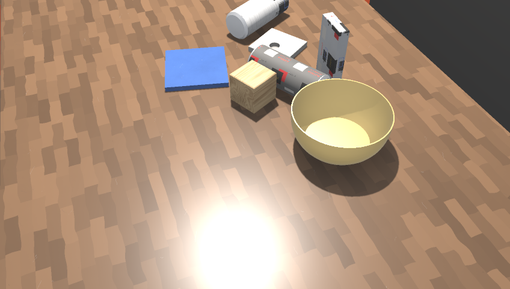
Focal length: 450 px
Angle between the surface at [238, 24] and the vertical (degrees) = 0
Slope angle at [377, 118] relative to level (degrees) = 67
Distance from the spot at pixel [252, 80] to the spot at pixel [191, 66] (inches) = 5.8
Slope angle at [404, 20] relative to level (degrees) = 90
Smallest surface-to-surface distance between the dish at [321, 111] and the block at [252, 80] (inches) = 2.3
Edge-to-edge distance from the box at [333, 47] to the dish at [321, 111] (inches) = 1.6
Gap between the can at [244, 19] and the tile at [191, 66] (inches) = 1.6
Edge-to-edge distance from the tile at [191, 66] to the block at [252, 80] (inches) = 1.0
